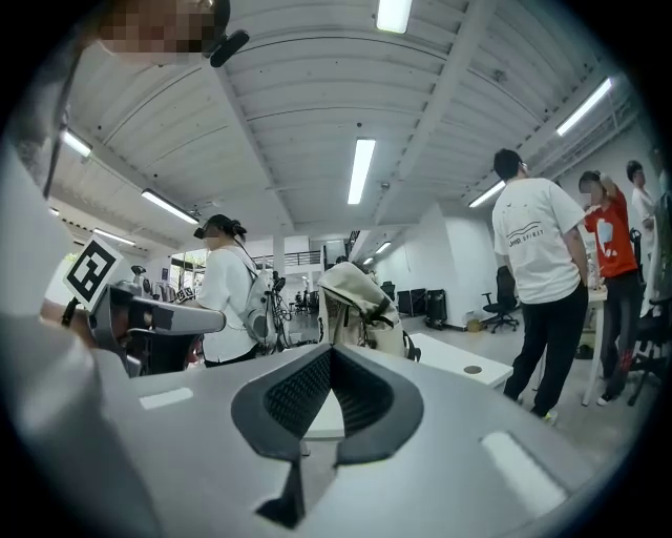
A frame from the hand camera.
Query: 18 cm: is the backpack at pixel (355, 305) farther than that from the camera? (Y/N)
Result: Y.
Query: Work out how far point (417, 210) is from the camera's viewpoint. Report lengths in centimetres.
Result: About 342.7 cm.
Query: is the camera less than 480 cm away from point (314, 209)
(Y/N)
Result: Y.
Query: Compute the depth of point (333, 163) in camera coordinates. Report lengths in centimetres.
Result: About 202.8 cm.
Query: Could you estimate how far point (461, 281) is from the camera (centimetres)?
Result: About 262.5 cm.
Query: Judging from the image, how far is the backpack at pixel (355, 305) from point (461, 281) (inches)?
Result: About 129.1 in.
